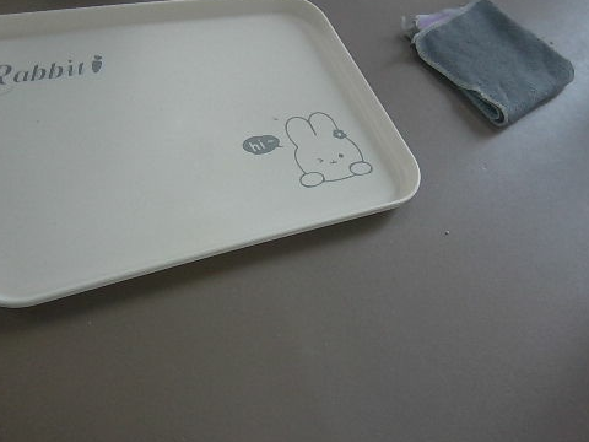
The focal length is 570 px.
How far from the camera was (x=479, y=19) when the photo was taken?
55.0 centimetres

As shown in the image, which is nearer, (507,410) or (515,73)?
(507,410)

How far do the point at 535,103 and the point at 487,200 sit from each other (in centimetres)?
12.7

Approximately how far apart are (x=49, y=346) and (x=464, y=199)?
0.302 meters

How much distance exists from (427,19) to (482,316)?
0.943 feet

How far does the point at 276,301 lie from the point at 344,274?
0.051 meters

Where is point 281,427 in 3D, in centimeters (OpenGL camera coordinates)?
(-0.7, -11.2, -30.8)

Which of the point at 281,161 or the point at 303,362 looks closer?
the point at 303,362

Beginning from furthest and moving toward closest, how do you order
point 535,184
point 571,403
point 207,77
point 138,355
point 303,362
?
1. point 535,184
2. point 207,77
3. point 571,403
4. point 303,362
5. point 138,355

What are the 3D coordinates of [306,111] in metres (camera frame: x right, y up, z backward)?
(0.009, 0.084, -0.440)

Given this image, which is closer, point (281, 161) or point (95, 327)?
point (95, 327)

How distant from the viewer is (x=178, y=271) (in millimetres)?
343

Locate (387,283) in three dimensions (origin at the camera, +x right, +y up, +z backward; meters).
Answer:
(0.061, -0.041, -0.376)

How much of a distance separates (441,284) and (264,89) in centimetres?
19.7

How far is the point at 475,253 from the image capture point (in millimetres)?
408

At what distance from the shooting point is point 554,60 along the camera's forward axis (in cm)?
53.7

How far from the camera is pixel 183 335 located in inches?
12.67

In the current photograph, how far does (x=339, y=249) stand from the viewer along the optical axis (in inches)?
14.97

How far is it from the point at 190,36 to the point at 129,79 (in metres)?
0.069

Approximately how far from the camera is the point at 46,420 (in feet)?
0.921

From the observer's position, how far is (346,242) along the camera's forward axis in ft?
1.264

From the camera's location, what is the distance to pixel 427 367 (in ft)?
1.148

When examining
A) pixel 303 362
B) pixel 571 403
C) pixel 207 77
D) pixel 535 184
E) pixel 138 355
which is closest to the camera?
pixel 138 355
